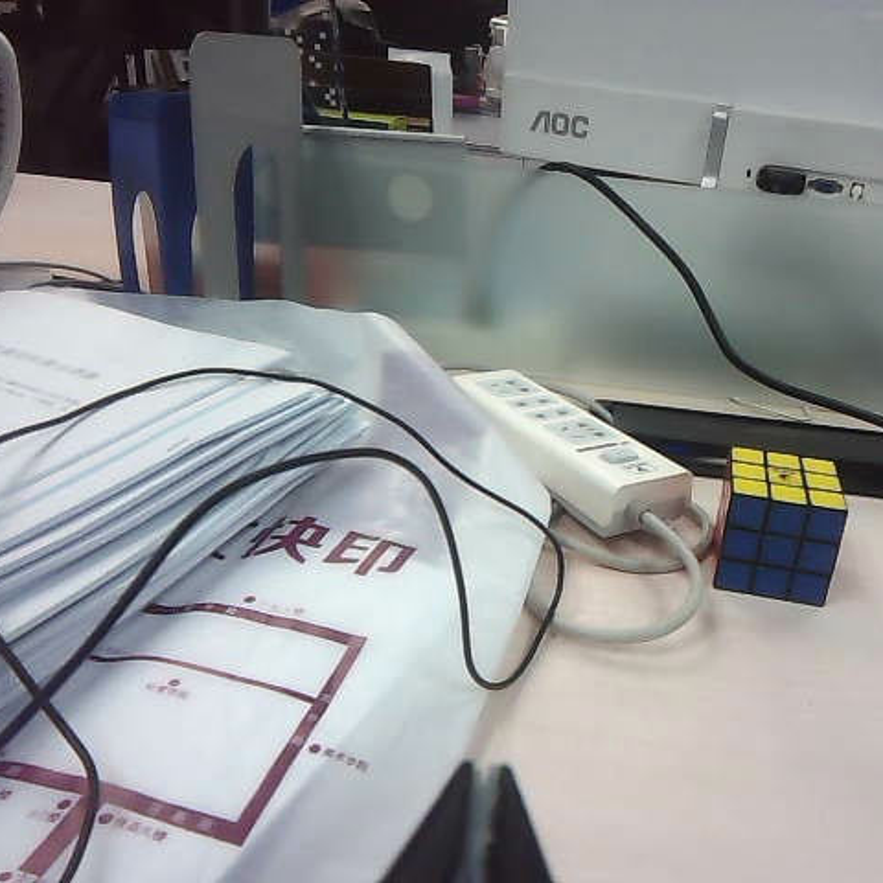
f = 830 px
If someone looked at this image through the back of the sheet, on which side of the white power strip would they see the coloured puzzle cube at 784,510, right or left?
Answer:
left
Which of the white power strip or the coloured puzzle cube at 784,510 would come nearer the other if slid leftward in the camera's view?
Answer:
the coloured puzzle cube
